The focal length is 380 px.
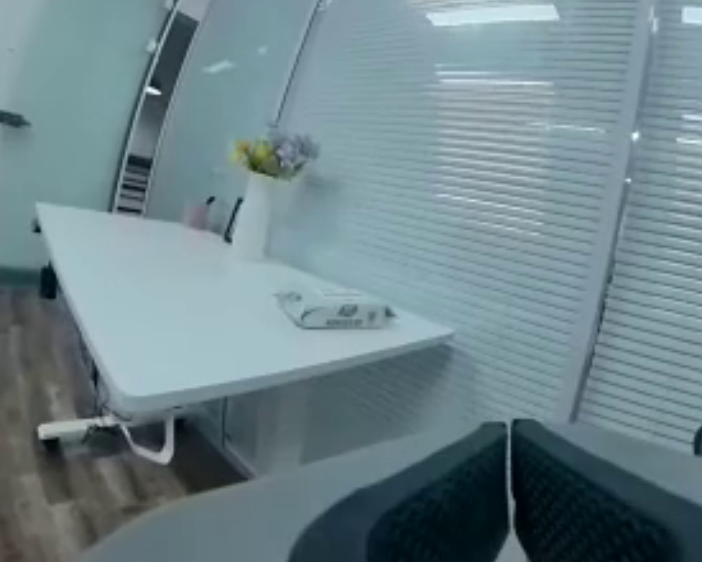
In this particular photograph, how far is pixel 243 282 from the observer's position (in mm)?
891

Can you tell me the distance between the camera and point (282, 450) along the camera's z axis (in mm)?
1282

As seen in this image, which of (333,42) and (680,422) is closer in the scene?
(680,422)

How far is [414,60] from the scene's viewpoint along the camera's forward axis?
3.138 feet

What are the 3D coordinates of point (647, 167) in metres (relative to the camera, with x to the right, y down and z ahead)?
(0.532, -0.214, 0.547)

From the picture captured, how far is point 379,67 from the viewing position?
1.05m

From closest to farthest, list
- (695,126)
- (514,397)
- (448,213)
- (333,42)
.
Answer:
1. (695,126)
2. (514,397)
3. (448,213)
4. (333,42)

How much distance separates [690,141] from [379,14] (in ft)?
3.24

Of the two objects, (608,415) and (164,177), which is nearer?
(608,415)

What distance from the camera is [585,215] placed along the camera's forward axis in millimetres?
635

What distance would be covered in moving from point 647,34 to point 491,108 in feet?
1.26

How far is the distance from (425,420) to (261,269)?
56.2cm

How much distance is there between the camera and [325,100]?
1.20 meters

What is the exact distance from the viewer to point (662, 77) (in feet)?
1.69

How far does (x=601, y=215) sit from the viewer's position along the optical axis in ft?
1.93

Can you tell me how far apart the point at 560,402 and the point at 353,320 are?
0.42 m

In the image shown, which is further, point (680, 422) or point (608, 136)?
point (608, 136)

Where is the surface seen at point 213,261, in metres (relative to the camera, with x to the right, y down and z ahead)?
(-0.350, -0.045, 1.034)

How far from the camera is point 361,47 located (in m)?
1.11

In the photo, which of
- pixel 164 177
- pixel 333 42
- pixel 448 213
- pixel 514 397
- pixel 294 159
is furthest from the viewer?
pixel 164 177

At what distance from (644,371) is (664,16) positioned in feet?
2.45

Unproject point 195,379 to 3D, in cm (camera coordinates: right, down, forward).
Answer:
(-16.2, 9.9, 41.4)

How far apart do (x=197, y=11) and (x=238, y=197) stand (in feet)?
7.10
